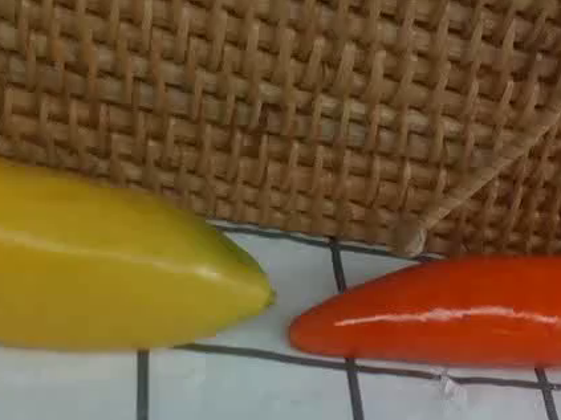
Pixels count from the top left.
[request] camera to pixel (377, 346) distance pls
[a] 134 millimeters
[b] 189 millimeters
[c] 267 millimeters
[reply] [c] 267 millimeters
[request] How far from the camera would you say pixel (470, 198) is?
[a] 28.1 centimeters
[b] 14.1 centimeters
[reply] [a] 28.1 centimeters
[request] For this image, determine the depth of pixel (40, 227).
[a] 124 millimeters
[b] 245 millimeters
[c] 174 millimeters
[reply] [b] 245 millimeters
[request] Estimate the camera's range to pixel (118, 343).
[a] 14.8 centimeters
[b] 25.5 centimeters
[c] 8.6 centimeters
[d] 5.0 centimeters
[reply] [b] 25.5 centimeters
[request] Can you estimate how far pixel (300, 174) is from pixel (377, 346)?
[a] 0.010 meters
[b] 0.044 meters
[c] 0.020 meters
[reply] [b] 0.044 meters
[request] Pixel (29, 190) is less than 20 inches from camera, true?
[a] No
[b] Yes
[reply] [b] Yes
